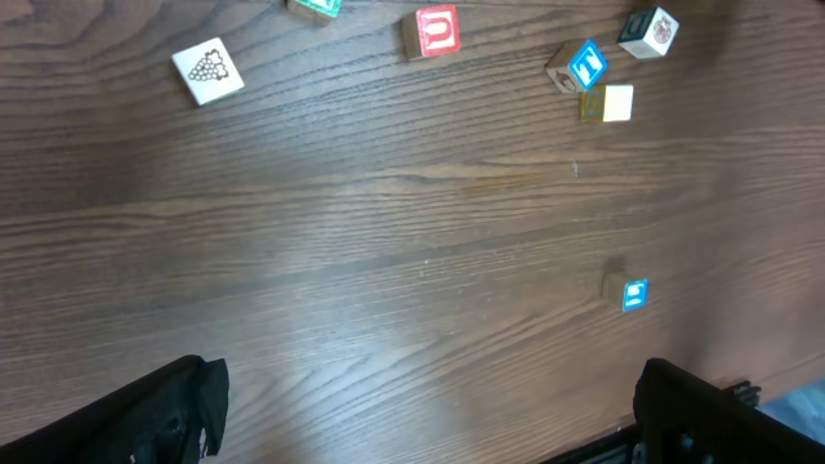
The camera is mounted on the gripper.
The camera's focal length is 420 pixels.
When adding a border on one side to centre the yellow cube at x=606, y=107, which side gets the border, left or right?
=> right
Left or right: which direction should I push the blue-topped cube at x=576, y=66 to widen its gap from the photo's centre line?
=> right
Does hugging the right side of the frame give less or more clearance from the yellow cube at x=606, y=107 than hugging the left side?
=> less
